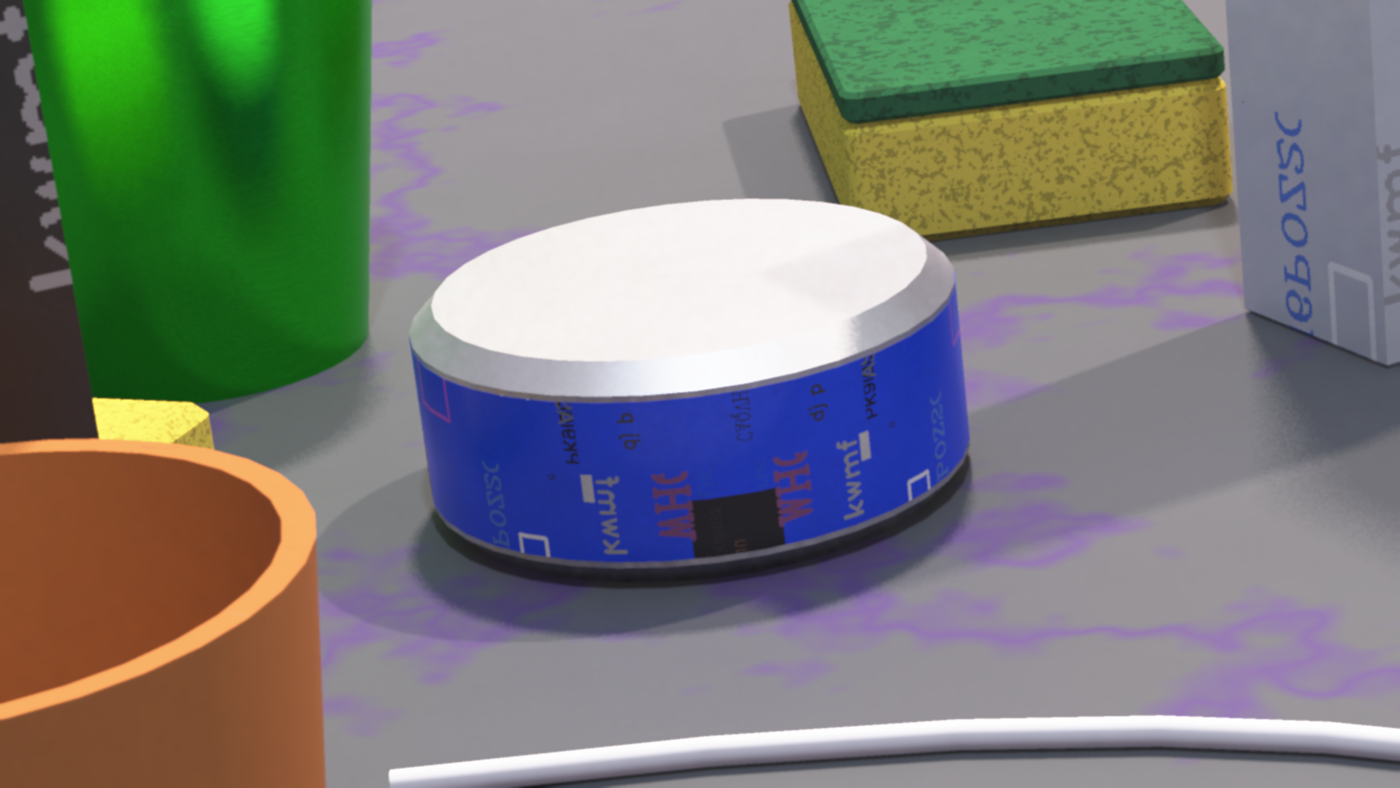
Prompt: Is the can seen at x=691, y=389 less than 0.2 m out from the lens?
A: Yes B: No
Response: B: No

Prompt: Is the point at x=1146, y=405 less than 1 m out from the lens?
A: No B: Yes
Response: B: Yes

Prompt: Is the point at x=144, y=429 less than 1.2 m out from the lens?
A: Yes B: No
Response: A: Yes

